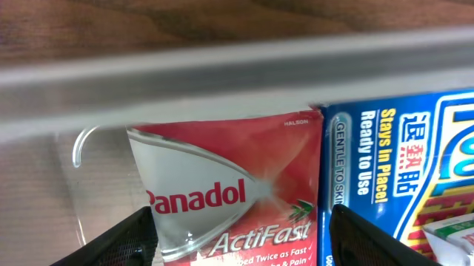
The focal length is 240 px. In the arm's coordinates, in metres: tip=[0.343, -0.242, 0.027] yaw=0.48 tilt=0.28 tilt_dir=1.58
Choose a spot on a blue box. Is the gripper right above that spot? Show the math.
Blue box: pixel (397, 163)
Where the gripper would land: (236, 218)
Error right in the picture ≈ 0.068 m
Error up in the picture ≈ 0.021 m
Picture right, in the arm's axes = (cos(yaw), sin(yaw)) = (cos(0.48), sin(0.48)) = (0.887, 0.462)
Picture up, in the arm's axes = (-sin(yaw), cos(yaw)) = (-0.462, 0.887)
Move = error right * picture right + error up * picture up = 0.068 * (0.887, 0.462) + 0.021 * (-0.462, 0.887) = (0.051, 0.050) m
Goal = tip + move = (0.343, -0.242) + (0.051, 0.050) = (0.394, -0.192) m
Distance to move = sqrt(0.051^2 + 0.050^2) = 0.071 m
Lined up (within 0.02 m)? 0.071 >= 0.02, so no
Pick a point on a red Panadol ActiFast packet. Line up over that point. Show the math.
Red Panadol ActiFast packet: pixel (229, 171)
Where the gripper would land: (236, 218)
Error right in the picture ≈ -0.004 m
Error up in the picture ≈ 0.025 m
Picture right, in the arm's axes = (cos(yaw), sin(yaw)) = (cos(0.48), sin(0.48)) = (0.887, 0.462)
Picture up, in the arm's axes = (-sin(yaw), cos(yaw)) = (-0.462, 0.887)
Move = error right * picture right + error up * picture up = -0.004 * (0.887, 0.462) + 0.025 * (-0.462, 0.887) = (-0.015, 0.020) m
Goal = tip + move = (0.343, -0.242) + (-0.015, 0.020) = (0.328, -0.222) m
Distance to move = sqrt((-0.015)^2 + 0.020^2) = 0.025 m
Lined up already (within 0.02 m)? 0.025 >= 0.02, so no
